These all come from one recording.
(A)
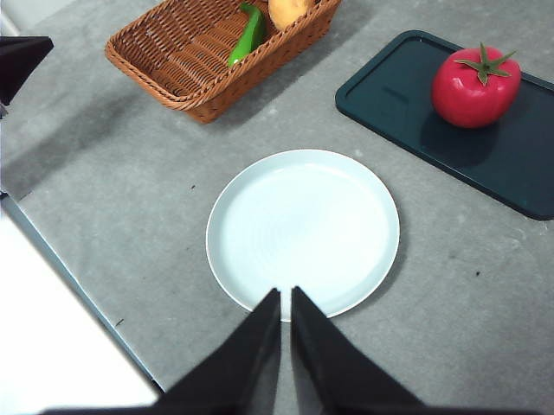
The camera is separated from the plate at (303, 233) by 39 cm.
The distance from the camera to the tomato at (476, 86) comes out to 37 cm.
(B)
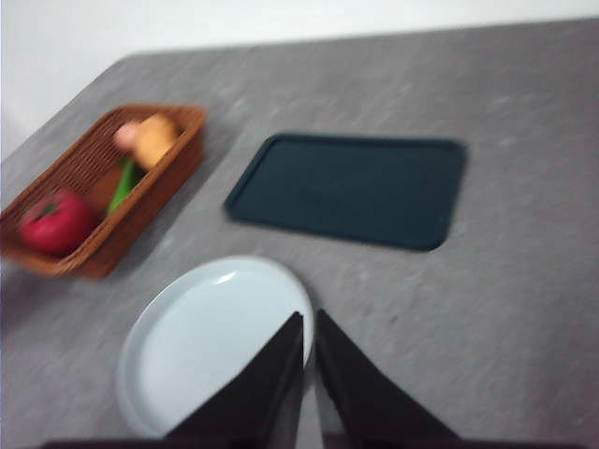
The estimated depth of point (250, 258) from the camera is 44 cm.
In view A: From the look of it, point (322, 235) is 38 cm from the camera.
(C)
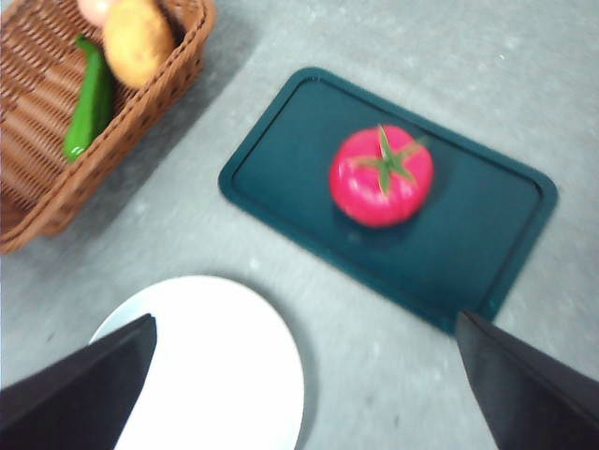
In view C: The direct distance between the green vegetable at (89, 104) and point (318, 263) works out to 26 cm.
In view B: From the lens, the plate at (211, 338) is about 40 cm away.
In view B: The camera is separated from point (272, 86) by 69 cm.
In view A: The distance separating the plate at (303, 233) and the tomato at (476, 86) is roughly 21 cm.
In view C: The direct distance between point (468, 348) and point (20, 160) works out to 45 cm.
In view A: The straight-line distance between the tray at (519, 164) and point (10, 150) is 61 cm.
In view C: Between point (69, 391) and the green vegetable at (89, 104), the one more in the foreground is point (69, 391).
